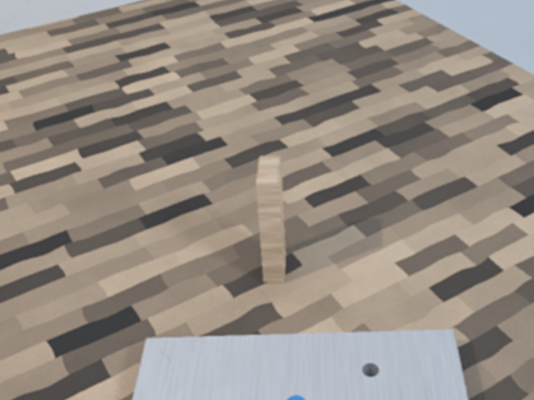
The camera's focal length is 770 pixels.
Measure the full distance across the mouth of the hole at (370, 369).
0.6 cm
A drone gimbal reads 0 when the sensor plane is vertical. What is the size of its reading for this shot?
38 deg
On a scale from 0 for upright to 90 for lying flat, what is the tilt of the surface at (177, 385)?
90 deg
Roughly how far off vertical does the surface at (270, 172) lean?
88 deg
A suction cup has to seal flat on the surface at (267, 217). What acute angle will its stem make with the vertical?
90 deg
